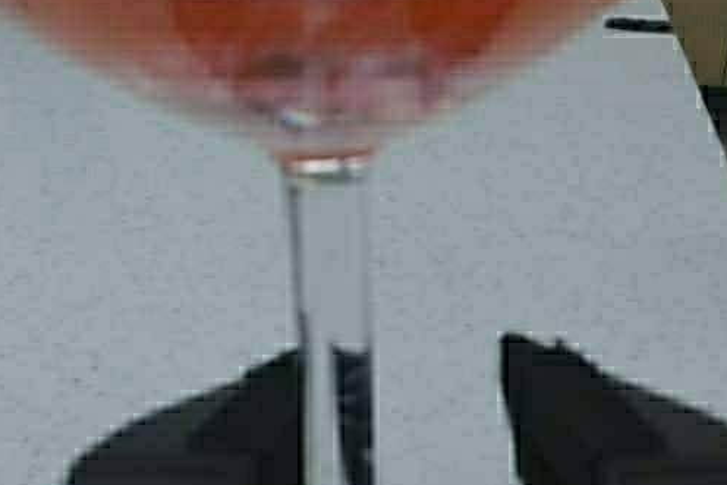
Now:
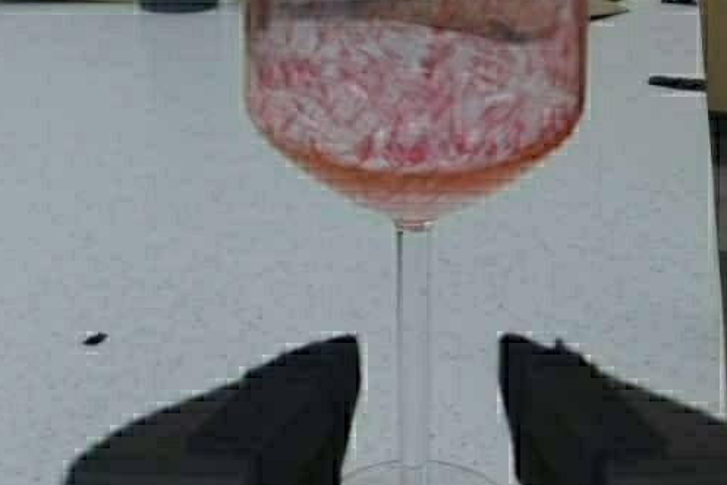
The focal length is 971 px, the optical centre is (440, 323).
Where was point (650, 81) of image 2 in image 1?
[608, 24]
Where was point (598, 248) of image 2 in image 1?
[592, 233]
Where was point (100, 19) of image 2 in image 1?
out of view
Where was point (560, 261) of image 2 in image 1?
[542, 254]
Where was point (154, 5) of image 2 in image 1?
out of view
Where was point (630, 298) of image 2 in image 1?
[654, 305]
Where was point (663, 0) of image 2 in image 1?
out of view
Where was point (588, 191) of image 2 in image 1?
[561, 156]
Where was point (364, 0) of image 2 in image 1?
out of view
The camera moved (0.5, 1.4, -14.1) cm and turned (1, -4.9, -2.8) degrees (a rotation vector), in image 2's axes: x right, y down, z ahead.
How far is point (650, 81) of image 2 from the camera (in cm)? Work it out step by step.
Match in image 1: (608, 24)
Lens distortion: small
With the camera's turn undone = (608, 24) rotated by (-1, 4.9, 2.8) degrees = (708, 48)
Disparity in x = 708 - 650 = 58 px
Pixels from centre = 708 - 440 = 268 px
Depth = (focal length * move right - pixels from centre * move ahead) / disparity = (971 * 0.5 - 268 * (-14.1)) / 58 = (485.5 - (-3778.8)) / 58 = 4264.3 / 58 = 73.5 cm
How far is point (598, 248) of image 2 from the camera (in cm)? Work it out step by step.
Match in image 1: (592, 233)
Lens distortion: small
With the camera's turn undone = (592, 233) rotated by (-1, 4.9, 2.8) degrees = (682, 258)
Disparity in x = 682 - 598 = 84 px
Pixels from centre = 682 - 440 = 242 px
Depth = (focal length * move right - pixels from centre * move ahead) / disparity = (971 * 0.5 - 242 * (-14.1)) / 84 = (485.5 - (-3412.2)) / 84 = 3897.7 / 84 = 46.4 cm
